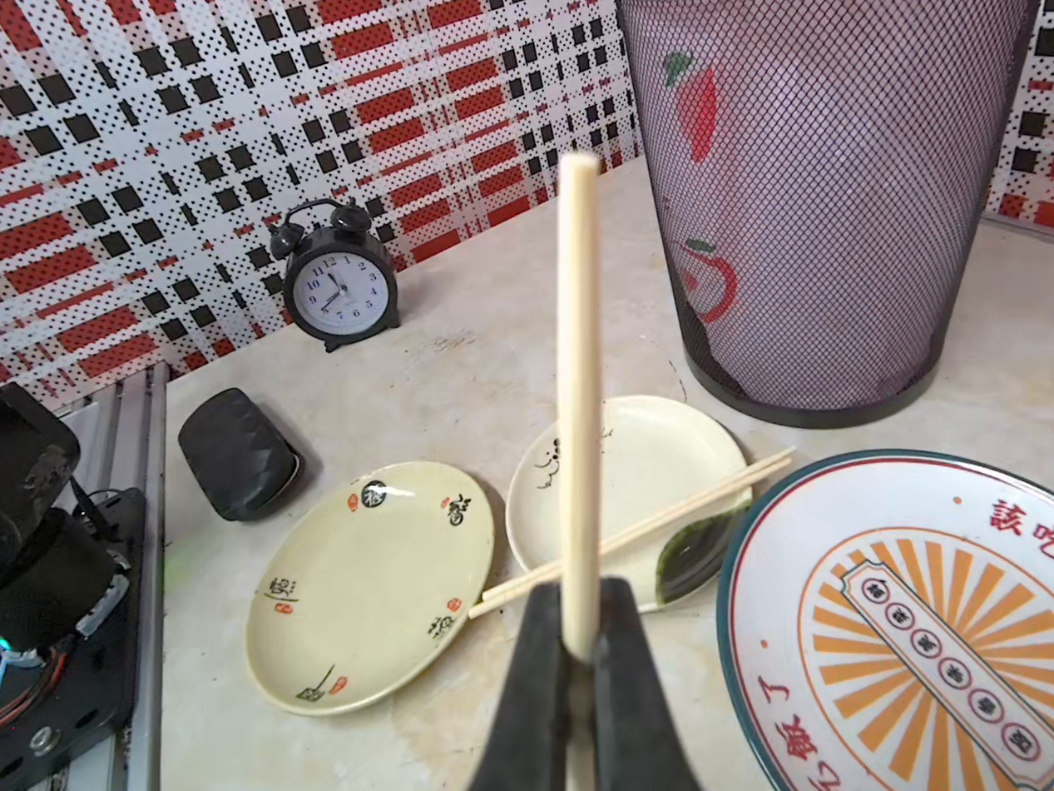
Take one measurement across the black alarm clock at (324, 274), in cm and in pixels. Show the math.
Actual span ~ 10.0 cm
Edges: (283, 290), (386, 251)
Span in the image = sqrt((386 - 283)**2 + (290 - 251)**2) = 110 px
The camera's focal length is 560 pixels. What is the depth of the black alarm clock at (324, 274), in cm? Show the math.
Depth = focal length * actual span / span in the image = 560 * 10.0 / 110 = 50.9 cm
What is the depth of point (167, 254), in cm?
59.4
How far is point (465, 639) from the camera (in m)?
0.31
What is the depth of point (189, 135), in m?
0.57
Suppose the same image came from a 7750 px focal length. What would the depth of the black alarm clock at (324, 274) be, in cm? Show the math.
Depth = focal length * actual span / span in the image = 7750 * 10.0 / 110 = 704.5 cm
